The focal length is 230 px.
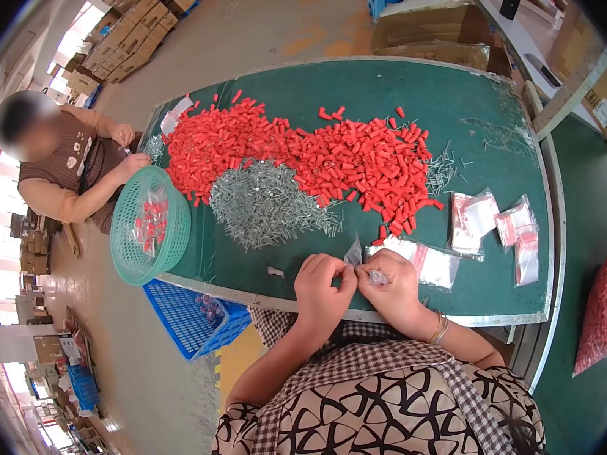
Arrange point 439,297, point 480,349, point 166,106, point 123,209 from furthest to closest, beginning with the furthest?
point 166,106 > point 123,209 > point 439,297 > point 480,349

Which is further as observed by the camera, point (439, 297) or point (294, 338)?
point (439, 297)

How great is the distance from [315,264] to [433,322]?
19.6 centimetres

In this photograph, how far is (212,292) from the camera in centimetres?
45.0

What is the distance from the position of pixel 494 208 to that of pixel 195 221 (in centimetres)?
61.3

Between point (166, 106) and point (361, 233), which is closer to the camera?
point (361, 233)

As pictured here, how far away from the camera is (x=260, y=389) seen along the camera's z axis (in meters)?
0.284

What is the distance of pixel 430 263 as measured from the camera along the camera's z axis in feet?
1.122

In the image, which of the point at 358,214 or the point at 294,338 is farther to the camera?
the point at 358,214

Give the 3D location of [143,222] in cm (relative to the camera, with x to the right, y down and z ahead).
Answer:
(-42.1, -1.7, 51.1)

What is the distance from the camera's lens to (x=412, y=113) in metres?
0.394

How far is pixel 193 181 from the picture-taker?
49.3cm

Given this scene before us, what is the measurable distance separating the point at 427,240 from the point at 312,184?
22.0 cm

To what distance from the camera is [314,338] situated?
0.946ft

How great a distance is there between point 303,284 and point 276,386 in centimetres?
16.5

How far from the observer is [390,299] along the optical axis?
27.5 centimetres

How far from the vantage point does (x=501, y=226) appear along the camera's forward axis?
29.3cm

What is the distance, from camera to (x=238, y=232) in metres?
0.450

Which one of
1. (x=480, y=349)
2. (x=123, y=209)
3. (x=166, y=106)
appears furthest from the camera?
(x=166, y=106)

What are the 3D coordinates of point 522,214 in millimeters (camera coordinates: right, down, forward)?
(401, -30, 285)

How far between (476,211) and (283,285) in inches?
14.32

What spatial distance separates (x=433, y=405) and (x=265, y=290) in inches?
13.30

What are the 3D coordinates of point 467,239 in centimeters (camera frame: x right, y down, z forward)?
(27.0, 1.7, 31.6)
